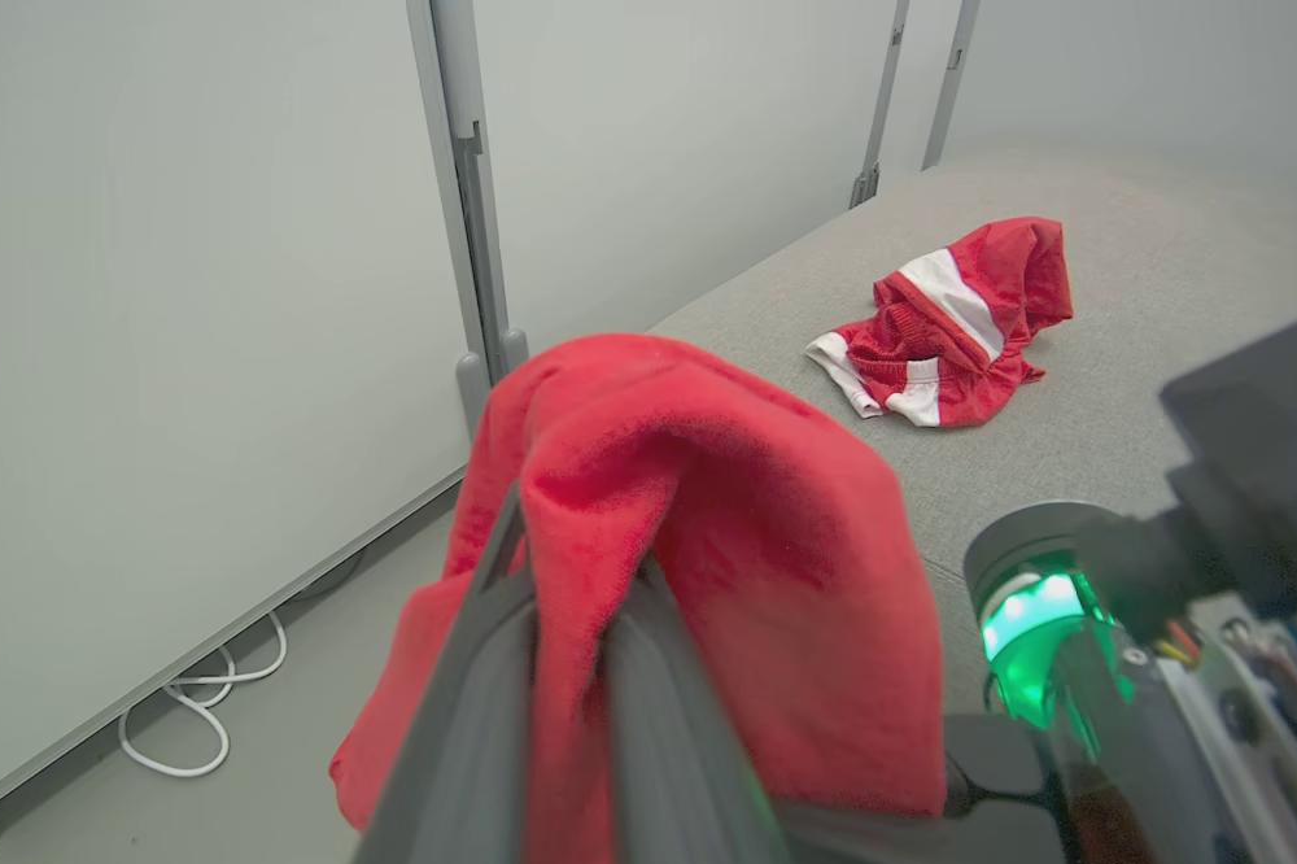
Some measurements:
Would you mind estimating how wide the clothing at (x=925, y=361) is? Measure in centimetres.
Around 11.7 cm across.
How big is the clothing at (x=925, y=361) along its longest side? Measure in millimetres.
191 mm end to end.
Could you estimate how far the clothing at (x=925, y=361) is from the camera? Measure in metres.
I'd estimate 0.440 m.
